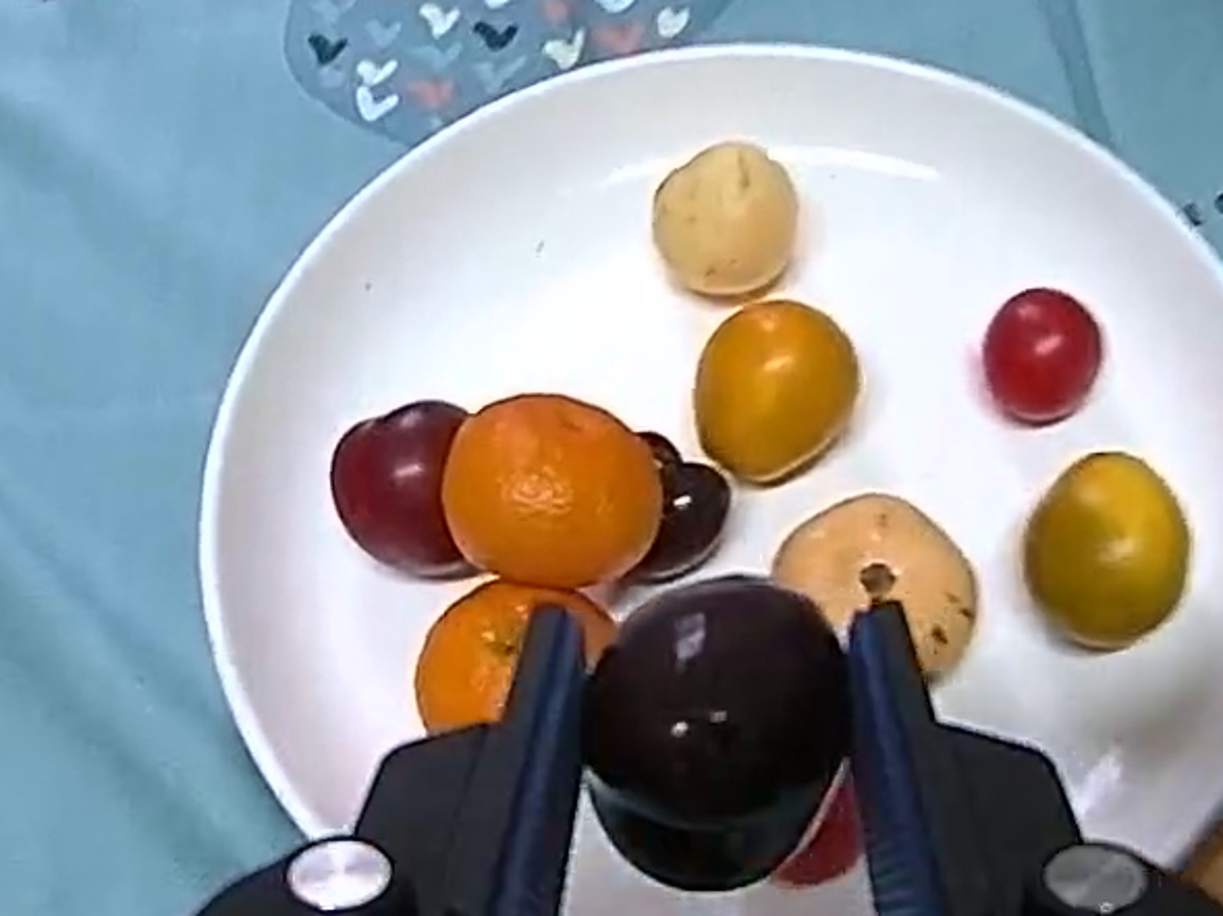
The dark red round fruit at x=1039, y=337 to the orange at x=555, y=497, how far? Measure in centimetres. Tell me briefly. Close to 12.3 cm.
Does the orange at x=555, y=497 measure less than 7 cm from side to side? yes
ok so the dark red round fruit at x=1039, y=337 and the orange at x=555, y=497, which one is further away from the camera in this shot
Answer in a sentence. The dark red round fruit is further away.
